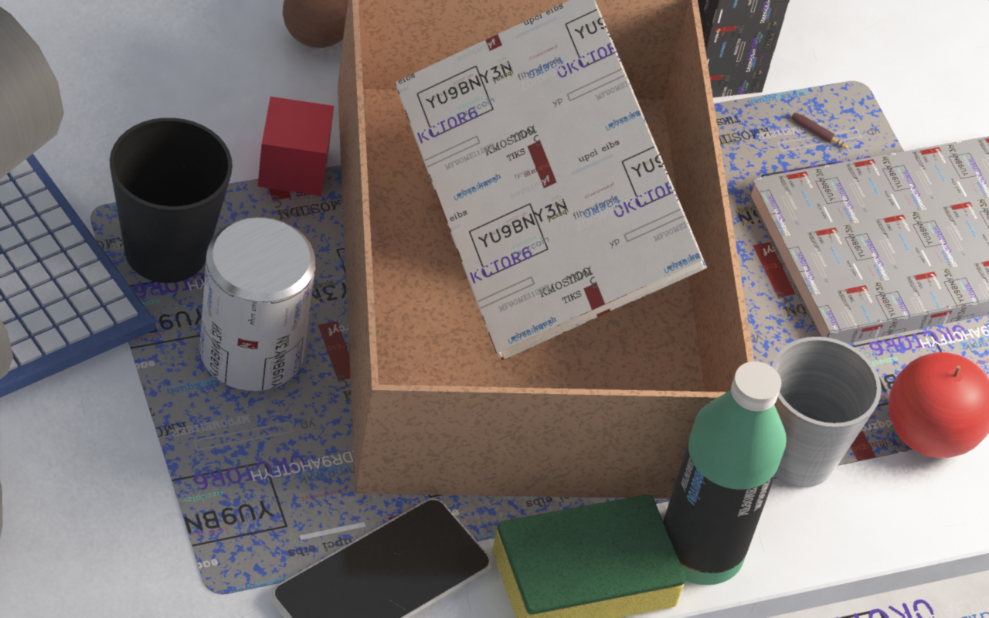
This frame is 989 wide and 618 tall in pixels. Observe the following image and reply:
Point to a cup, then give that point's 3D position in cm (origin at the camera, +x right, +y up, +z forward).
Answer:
(825, 397), at (23.4, -6.3, 196.4)

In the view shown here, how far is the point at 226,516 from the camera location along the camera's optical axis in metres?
1.882

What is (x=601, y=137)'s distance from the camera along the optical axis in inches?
75.61

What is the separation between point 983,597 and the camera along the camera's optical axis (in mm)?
2746

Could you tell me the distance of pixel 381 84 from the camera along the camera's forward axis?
213.6cm

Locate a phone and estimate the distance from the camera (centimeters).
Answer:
(389,569), 186.3 centimeters

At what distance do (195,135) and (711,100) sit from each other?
374 millimetres

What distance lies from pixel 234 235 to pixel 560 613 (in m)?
0.340

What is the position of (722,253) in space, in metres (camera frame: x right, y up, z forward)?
(0.160, 0.039, 1.955)

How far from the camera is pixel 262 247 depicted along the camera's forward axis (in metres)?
1.890

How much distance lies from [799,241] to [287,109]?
1.295 feet

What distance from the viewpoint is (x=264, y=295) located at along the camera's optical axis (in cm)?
186.6

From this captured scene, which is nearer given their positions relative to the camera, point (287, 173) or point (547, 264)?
point (547, 264)

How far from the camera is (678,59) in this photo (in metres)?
2.122

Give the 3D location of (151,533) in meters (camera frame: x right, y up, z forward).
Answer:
(-0.231, -0.151, 1.867)

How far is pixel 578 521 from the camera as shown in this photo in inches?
73.89

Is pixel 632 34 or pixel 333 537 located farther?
pixel 632 34

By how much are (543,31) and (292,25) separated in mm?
257

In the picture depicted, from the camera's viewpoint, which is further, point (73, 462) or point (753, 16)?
point (753, 16)
